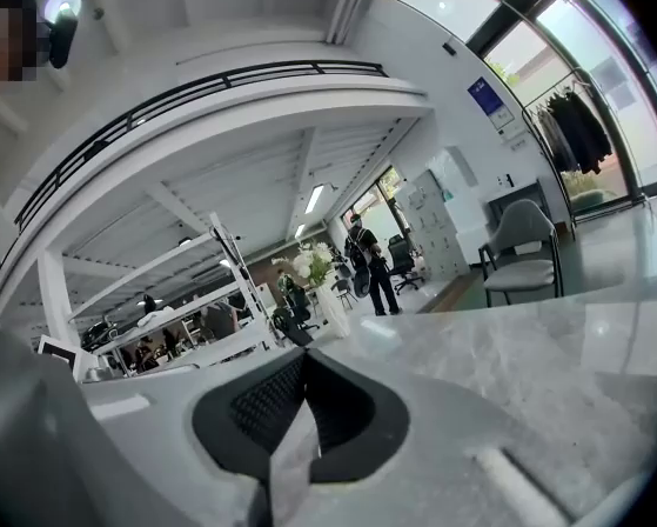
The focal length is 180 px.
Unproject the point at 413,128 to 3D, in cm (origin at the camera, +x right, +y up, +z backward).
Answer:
(151.6, 231.5, -254.6)

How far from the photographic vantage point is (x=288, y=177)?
285.5 cm

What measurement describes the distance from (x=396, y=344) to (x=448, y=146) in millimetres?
2967

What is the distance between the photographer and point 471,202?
2016mm

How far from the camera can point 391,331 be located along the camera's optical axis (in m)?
0.529

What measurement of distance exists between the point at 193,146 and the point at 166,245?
2490mm

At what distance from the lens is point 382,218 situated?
4.663 meters

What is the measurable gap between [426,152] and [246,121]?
2.845 m

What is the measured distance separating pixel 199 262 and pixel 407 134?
378.8cm

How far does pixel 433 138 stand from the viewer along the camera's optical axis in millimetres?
2357

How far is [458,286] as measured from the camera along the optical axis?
2372 mm

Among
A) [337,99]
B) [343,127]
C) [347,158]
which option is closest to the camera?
[337,99]

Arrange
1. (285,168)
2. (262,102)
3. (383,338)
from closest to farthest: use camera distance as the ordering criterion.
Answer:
(383,338)
(262,102)
(285,168)

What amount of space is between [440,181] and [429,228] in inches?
31.19

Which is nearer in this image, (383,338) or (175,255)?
(383,338)

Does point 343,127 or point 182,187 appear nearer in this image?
point 182,187

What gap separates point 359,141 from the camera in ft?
9.135

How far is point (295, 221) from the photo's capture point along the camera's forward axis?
14.746 feet

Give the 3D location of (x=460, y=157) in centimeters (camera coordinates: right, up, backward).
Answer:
(196.7, 154.3, -211.0)

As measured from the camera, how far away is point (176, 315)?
104.4cm

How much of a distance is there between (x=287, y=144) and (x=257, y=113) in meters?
0.863

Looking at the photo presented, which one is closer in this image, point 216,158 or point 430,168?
point 216,158

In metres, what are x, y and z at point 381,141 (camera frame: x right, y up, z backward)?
(1.088, 2.393, -3.094)
